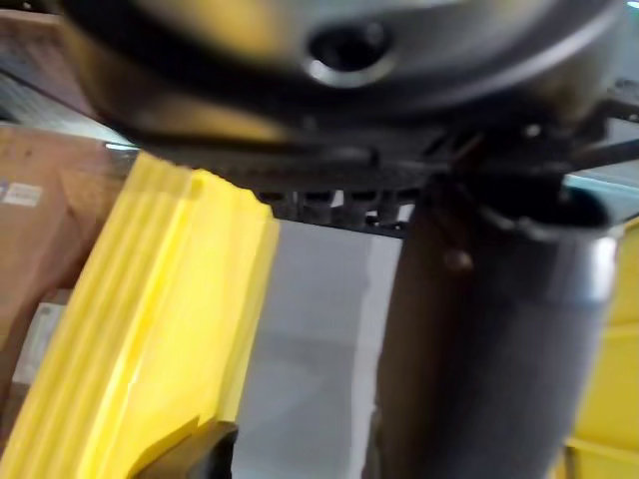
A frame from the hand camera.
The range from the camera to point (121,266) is 7.6 inches.
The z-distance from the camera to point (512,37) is 1.5 inches.
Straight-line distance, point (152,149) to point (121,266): 7.2 inches.
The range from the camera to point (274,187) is 2.5 inches.
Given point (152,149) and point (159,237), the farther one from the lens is point (159,237).
